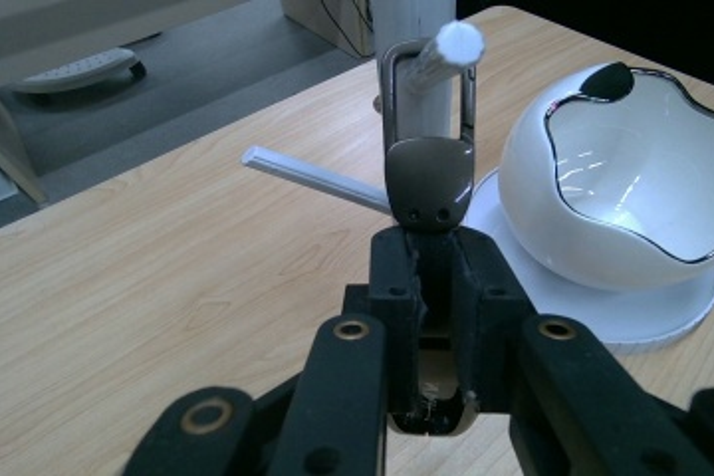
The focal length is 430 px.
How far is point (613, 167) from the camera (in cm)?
28.9
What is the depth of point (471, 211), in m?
0.32
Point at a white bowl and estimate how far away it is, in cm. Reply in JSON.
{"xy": [649, 189], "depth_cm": 28.2}
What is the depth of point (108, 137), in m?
1.43
